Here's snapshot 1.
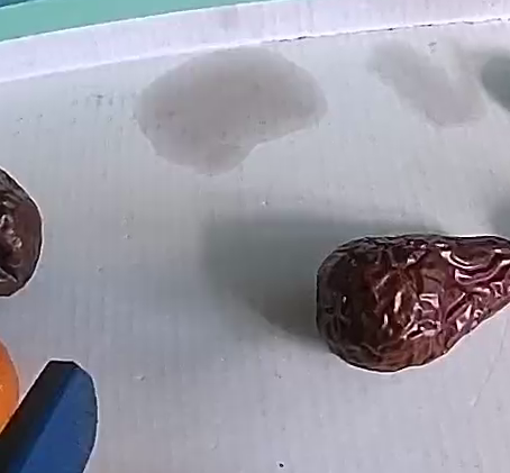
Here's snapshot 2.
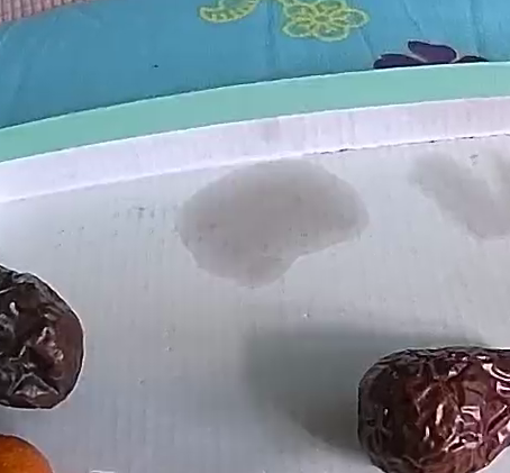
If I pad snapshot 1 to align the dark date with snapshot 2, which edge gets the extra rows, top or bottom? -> top
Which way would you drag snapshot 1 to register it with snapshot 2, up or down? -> down
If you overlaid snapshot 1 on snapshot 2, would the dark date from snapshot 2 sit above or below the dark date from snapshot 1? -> below
